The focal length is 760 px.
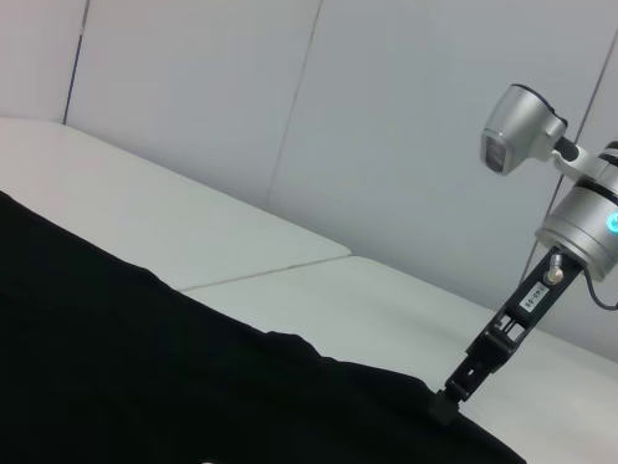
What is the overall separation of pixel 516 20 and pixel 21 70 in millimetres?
705

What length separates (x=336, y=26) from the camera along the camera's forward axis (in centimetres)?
101.2

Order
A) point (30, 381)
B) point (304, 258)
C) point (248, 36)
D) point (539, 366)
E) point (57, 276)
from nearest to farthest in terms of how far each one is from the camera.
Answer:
point (30, 381)
point (57, 276)
point (539, 366)
point (304, 258)
point (248, 36)

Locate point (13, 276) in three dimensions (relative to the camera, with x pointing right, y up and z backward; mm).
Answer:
(-231, -35, -593)

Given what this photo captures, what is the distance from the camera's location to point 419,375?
647mm

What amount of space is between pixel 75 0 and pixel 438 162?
60.4 centimetres

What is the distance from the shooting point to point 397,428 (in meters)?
0.520

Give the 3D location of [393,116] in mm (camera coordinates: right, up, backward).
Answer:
(109, 150, -988)

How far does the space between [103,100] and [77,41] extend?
9.6 cm

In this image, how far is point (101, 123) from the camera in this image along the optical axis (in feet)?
3.919

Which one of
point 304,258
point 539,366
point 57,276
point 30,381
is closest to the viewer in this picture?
point 30,381

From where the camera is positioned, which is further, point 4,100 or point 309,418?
point 4,100

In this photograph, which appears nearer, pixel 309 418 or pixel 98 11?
pixel 309 418

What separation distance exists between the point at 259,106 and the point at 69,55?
329 millimetres

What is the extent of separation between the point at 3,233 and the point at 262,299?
241mm

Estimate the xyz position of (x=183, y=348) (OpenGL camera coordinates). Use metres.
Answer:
(-0.092, -0.086, -0.554)

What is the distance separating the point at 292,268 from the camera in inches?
33.49

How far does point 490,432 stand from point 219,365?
0.213 m

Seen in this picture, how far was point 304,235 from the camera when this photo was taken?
39.44 inches

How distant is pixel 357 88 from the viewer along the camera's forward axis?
1.007 m

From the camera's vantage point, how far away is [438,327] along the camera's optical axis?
790 millimetres

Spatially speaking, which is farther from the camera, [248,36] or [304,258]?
[248,36]

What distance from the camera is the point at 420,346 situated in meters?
0.719
